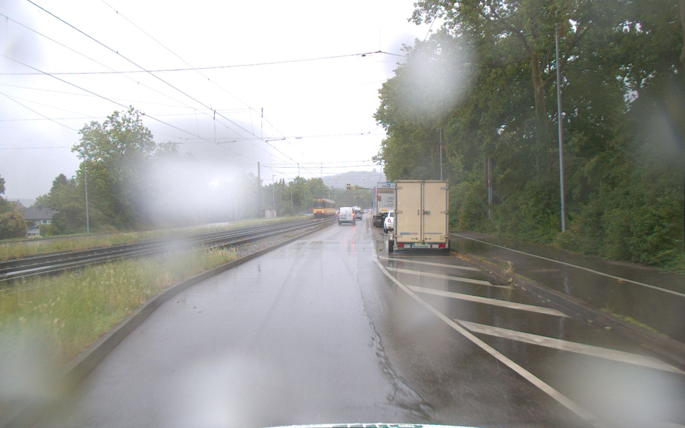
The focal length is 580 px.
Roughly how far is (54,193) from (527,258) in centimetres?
6446

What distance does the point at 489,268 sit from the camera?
50.8ft

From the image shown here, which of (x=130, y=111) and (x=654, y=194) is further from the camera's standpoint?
(x=130, y=111)

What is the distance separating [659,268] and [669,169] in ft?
6.39

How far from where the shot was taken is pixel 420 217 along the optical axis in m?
20.5

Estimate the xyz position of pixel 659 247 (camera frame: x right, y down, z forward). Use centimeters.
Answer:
(690, 79, 1274)

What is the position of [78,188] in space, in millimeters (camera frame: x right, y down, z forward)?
(-30915, -2449, 66123)

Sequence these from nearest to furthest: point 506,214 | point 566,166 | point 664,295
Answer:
point 664,295, point 566,166, point 506,214

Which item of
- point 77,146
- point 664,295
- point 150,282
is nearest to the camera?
point 150,282

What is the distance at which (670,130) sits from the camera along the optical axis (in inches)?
467

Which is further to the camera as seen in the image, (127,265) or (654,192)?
(654,192)

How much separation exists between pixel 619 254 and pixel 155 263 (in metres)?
11.5

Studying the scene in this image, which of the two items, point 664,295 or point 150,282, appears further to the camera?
point 664,295

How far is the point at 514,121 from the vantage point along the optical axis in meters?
34.6

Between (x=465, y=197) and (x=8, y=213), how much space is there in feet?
117

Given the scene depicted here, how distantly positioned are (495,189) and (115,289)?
92.8 ft

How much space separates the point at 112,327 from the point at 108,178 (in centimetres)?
6171

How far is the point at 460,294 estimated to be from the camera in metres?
10.5

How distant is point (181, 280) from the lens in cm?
1130

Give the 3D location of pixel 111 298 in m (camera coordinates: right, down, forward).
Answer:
(-3.32, 1.17, 8.08)

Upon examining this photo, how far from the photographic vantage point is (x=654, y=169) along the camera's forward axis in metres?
12.0

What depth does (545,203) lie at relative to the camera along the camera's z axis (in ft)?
81.1

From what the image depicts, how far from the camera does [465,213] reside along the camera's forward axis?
36254 millimetres
